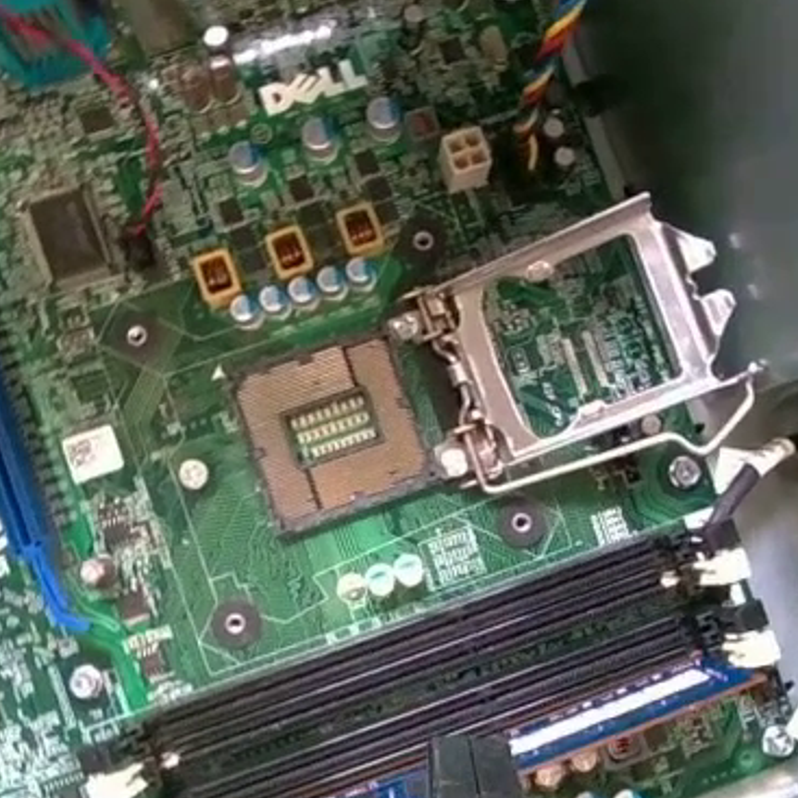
> How broad is the open processor socket, in cm?
3.9
> In the actual world, the ram at column 629, row 707 is how far from the motherboard at column 214, row 625, in cm?
10.0
